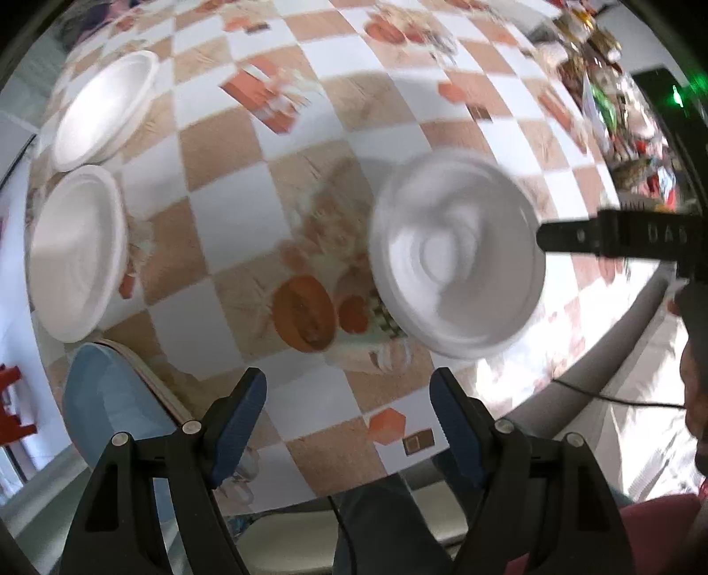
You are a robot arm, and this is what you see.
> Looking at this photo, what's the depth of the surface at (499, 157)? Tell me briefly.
Its depth is about 7.6 inches.
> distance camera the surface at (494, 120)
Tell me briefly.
The camera is 7.5 inches from the surface at (494, 120).
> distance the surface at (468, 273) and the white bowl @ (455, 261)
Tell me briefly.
roughly 0.5 inches
